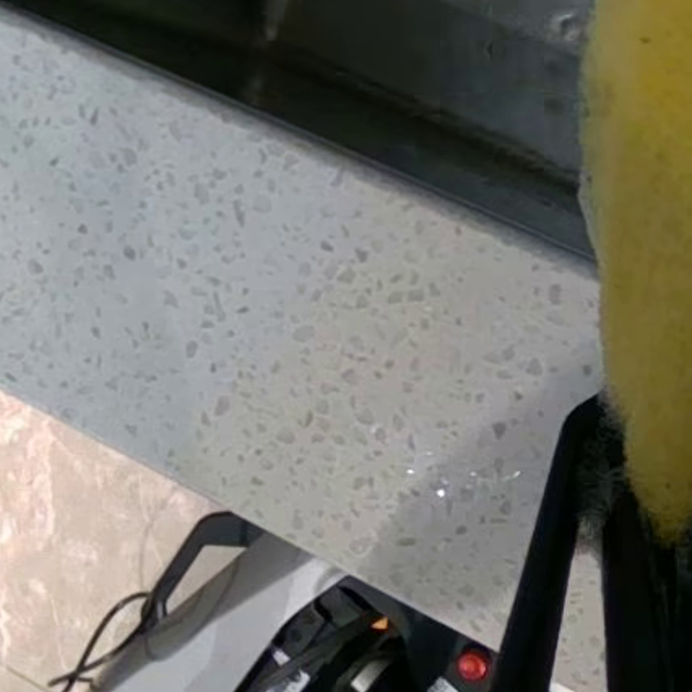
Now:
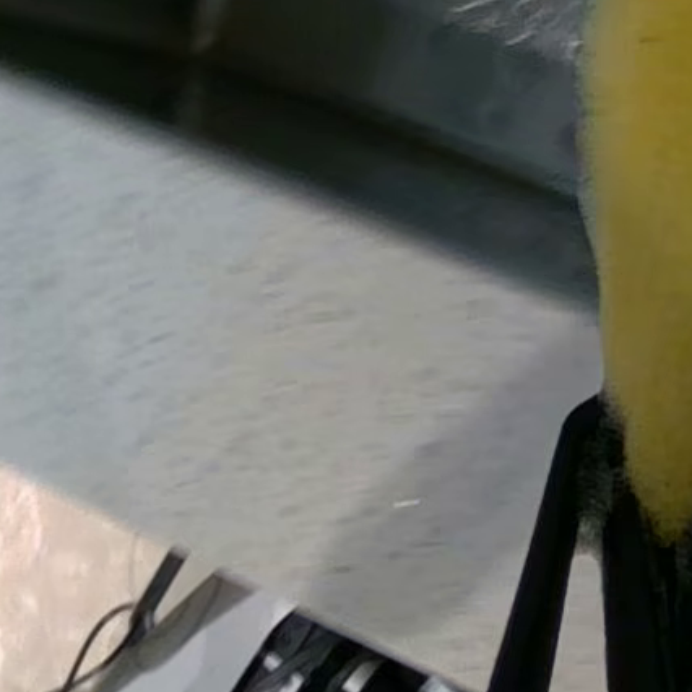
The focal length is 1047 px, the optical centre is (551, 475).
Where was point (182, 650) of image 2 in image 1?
[193, 641]
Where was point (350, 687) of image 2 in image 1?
[357, 685]
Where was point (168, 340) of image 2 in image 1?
[251, 312]
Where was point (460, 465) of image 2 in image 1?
[531, 445]
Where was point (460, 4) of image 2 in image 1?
[518, 15]
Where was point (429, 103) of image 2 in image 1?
[488, 106]
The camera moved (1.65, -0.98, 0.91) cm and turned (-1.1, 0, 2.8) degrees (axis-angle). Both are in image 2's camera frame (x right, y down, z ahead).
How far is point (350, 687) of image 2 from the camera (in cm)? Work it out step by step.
In image 1: (357, 685)
Lens distortion: small
With the camera's turn undone = (357, 685) rotated by (1.1, 0, -2.8) degrees = (368, 673)
Disparity in x = 368 − 350 = 18 px
Pixels from centre = 368 − 551 = -183 px
Depth = (focal length × move right − pixels from centre × move ahead) / disparity = (1047 × 1.65 − (-183) × 0.91) / 18 = (1727.55 − (-166.53)) / 18 = 1894.08 / 18 = 105.2 cm
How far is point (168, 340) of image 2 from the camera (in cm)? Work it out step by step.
In image 1: (251, 312)
Lens distortion: small
With the camera's turn undone = (251, 312) rotated by (1.1, 0, -2.8) degrees = (242, 306)
Disparity in x = 242 − 168 = 74 px
Pixels from centre = 242 − 551 = -309 px
Depth = (focal length × move right − pixels from centre × move ahead) / disparity = (1047 × 1.65 − (-309) × 0.91) / 74 = (1727.55 − (-281.19)) / 74 = 2008.74 / 74 = 27.1 cm
